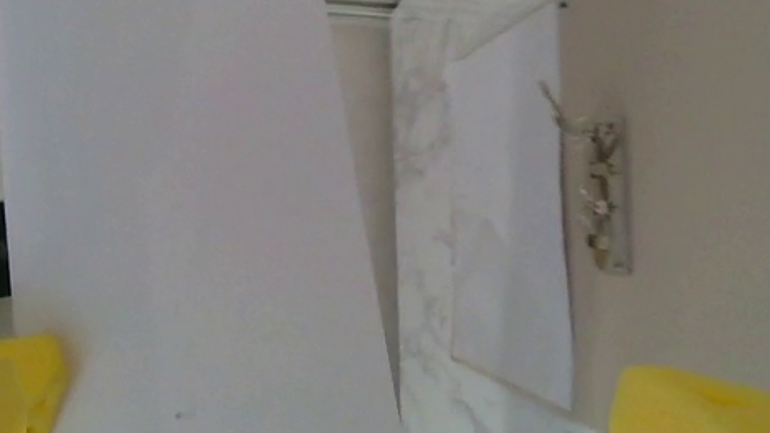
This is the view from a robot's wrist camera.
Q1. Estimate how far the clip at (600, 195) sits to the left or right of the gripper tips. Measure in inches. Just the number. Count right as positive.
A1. +7.2

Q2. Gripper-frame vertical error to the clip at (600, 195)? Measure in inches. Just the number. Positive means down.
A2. +5.4

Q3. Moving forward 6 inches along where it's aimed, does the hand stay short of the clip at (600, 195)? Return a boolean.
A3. True

